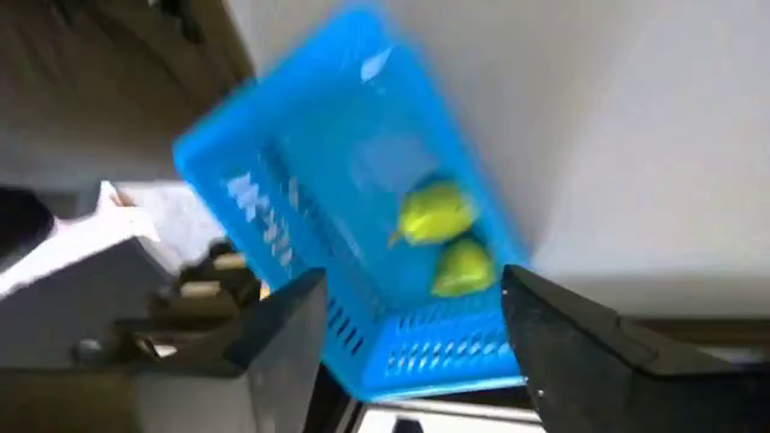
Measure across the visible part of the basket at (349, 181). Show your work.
Real size ≈ 16.5 cm
Edges: (267, 74), (503, 385)
Size in pixels = √((503 − 267)² + (385 − 74)²) = 390 px
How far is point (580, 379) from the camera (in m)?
0.073
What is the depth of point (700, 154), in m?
0.152
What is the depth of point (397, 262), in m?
0.236
